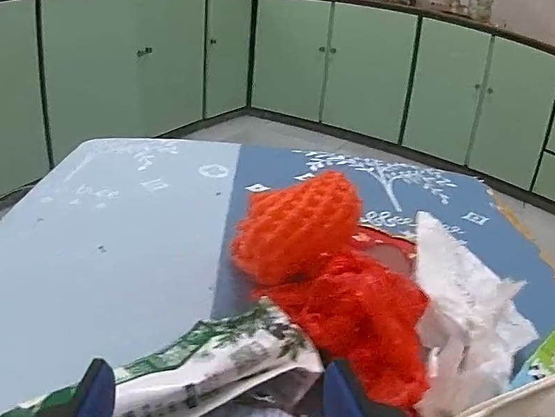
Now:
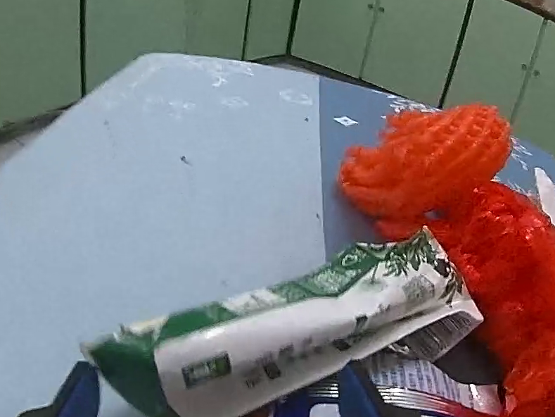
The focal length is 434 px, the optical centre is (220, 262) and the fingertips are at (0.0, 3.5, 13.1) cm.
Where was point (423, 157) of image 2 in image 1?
[267, 235]
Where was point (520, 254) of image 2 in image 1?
[357, 309]
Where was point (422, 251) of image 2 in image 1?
[260, 319]
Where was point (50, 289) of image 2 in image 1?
out of view
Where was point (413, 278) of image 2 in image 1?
[244, 346]
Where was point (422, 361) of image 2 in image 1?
[271, 408]
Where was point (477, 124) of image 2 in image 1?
[319, 193]
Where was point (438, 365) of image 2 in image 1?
[290, 409]
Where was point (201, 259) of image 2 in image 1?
[103, 336]
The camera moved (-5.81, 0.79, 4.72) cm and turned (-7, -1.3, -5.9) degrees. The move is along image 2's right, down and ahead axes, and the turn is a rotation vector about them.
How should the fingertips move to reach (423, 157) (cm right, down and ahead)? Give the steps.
Match in image 1: (267, 235)
Lens distortion: too large to triangulate
Estimated depth ≈ 17.6 cm
Right of the camera ≈ 9.2 cm
Down from the camera ≈ -4.7 cm
Offset = (right, down, depth) - fingertips = (9.2, -4.7, 17.6) - (0.0, 3.5, 13.1) = (9.2, -8.2, 4.5) cm
Between the fingers? no
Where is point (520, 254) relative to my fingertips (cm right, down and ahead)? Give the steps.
Match in image 1: (357, 309)
Lens distortion: too large to triangulate
Estimated depth ≈ 14.2 cm
Right of the camera ≈ 11.9 cm
Down from the camera ≈ -0.3 cm
Offset = (right, down, depth) - fingertips = (11.9, -0.3, 14.2) - (0.0, 3.5, 13.1) = (11.9, -3.8, 1.1) cm
Between the fingers? no
